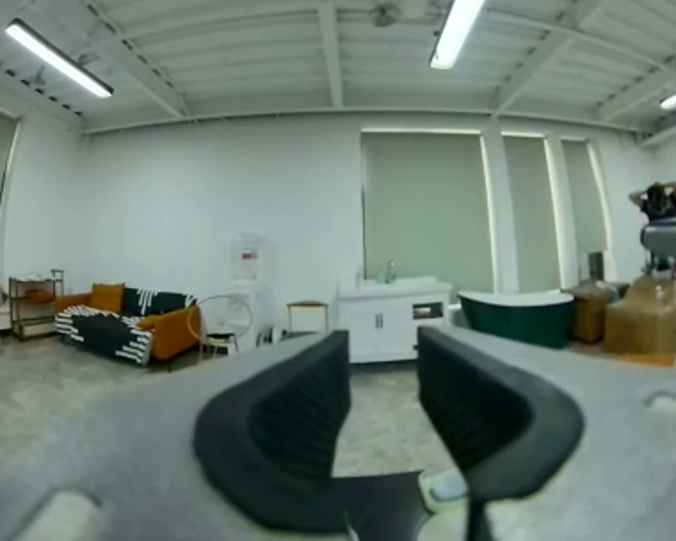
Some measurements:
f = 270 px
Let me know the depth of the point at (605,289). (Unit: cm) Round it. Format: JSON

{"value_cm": 198}

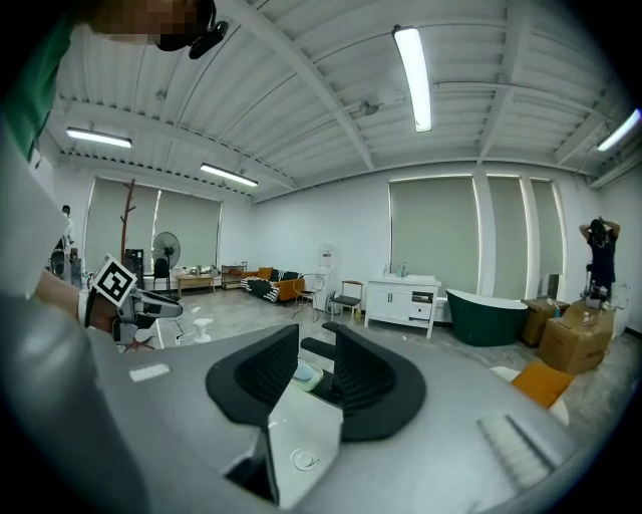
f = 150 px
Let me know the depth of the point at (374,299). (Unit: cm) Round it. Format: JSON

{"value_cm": 204}

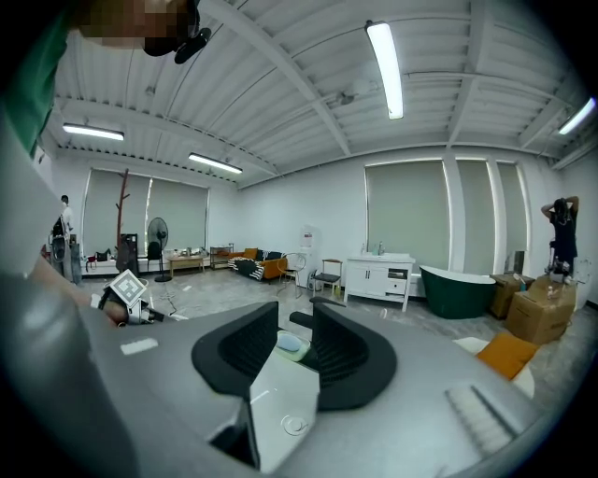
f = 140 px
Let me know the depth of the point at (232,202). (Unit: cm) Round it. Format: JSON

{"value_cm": 428}

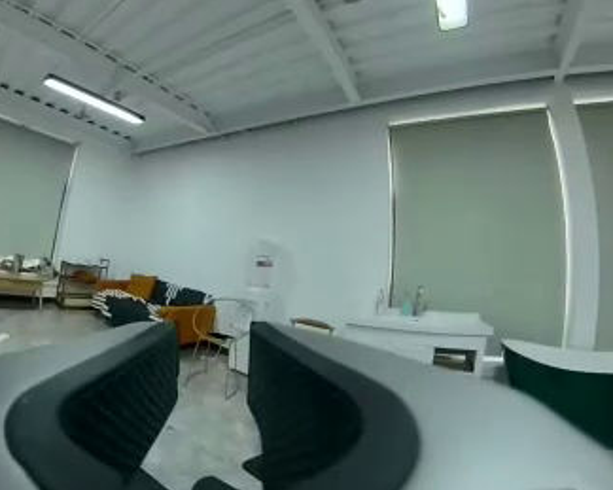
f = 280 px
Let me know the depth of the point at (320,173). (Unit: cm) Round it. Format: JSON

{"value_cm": 289}

